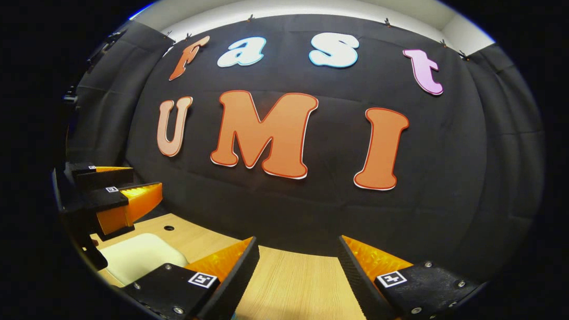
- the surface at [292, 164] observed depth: 52 centimetres
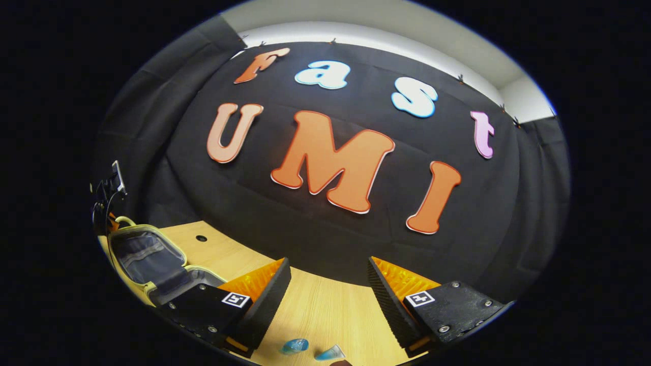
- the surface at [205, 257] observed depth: 42 centimetres
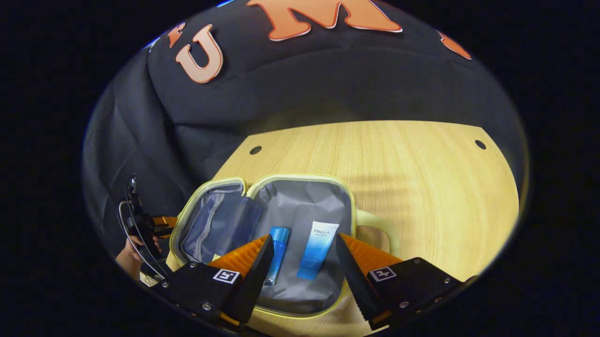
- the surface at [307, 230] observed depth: 27 centimetres
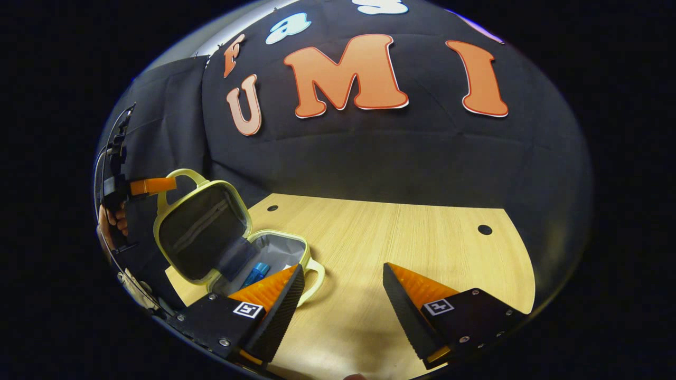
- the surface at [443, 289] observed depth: 8 centimetres
